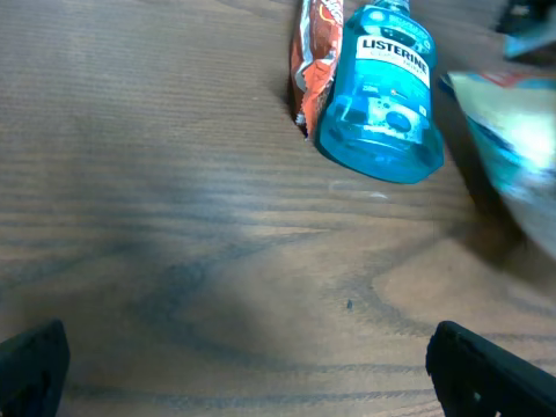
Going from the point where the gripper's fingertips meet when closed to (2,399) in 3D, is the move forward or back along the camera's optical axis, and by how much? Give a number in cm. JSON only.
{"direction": "back", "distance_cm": 2.6}

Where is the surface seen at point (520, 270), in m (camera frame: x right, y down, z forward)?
(0.159, 0.041, 0.261)

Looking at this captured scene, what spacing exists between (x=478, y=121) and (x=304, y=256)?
14.3 centimetres

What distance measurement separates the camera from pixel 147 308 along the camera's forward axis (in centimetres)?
17.0

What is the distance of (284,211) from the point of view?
0.219m

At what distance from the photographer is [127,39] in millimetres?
234

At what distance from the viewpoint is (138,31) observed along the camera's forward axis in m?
0.240

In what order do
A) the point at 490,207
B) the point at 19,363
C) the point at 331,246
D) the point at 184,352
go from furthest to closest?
the point at 490,207
the point at 331,246
the point at 184,352
the point at 19,363

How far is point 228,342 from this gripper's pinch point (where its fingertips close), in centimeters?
8.8

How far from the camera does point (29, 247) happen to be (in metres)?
0.163

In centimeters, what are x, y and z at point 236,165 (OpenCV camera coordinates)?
(-2.5, -2.6, 22.1)

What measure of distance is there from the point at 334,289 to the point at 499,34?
1.123 feet

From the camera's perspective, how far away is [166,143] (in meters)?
0.211

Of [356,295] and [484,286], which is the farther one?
[484,286]

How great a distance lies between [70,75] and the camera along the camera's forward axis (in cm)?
20.9

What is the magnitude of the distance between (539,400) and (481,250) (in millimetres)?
213

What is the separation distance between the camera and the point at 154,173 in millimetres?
201

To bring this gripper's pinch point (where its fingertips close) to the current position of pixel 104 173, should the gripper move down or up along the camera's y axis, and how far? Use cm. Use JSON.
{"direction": "up", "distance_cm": 5.3}

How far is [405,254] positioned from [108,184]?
17.6 cm

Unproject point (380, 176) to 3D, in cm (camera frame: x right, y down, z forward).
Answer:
(6.6, -2.1, 25.0)

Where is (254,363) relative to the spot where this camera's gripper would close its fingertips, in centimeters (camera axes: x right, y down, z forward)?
(-0.2, 3.9, 8.2)

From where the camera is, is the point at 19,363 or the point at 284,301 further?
the point at 284,301

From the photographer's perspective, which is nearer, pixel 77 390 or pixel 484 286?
pixel 77 390

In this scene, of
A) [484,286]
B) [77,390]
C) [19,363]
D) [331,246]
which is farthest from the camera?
[484,286]

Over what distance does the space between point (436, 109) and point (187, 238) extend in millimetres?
226

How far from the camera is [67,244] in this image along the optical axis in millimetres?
170
